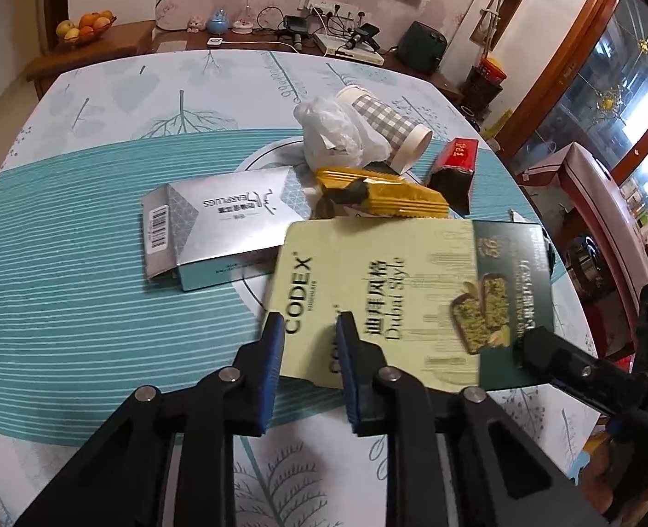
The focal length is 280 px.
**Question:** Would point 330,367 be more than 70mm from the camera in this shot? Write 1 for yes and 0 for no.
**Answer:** 1

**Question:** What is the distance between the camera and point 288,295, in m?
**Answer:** Its depth is about 0.142m.

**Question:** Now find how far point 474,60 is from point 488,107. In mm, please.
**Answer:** roughly 390mm

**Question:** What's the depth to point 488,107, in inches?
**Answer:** I'd estimate 66.5in.

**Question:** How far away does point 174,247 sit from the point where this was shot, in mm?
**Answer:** Roughly 132mm from the viewpoint.

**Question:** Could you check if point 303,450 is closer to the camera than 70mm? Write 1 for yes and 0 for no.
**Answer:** 0

